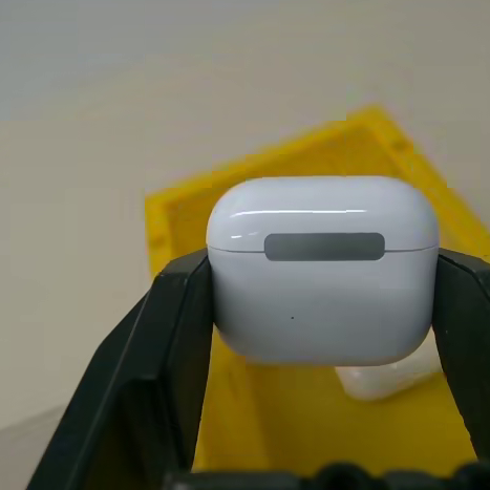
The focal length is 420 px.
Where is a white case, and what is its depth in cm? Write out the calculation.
Position in the image: (321, 306)
Endpoints: (212, 271), (435, 271)
Size in pixels = 435 - 212 = 223 px
Actual size ≈ 4.6 cm
Distance from the camera = focal length · actual size / size in pixels = 420 · 4.6 / 223 = 8.7 cm
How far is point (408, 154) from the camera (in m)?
0.176
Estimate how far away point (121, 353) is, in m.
0.062
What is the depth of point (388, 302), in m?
0.084
